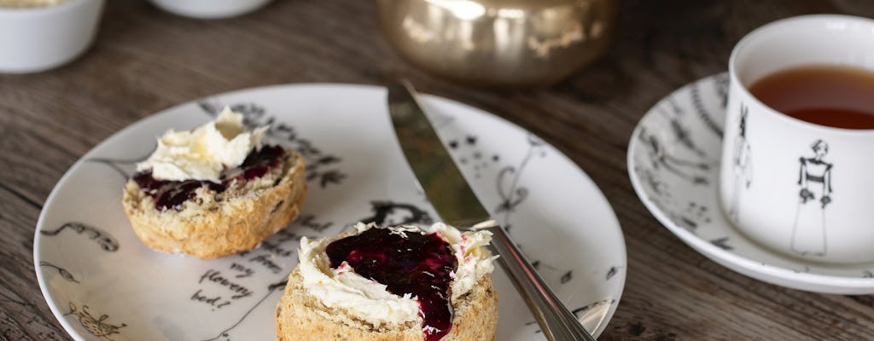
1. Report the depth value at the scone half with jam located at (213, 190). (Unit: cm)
49.0 cm
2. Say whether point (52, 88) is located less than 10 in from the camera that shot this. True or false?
false
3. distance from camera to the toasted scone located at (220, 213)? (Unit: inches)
19.1 in
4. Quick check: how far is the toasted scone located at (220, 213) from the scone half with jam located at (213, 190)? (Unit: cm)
1.0 cm
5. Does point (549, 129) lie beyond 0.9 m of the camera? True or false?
false
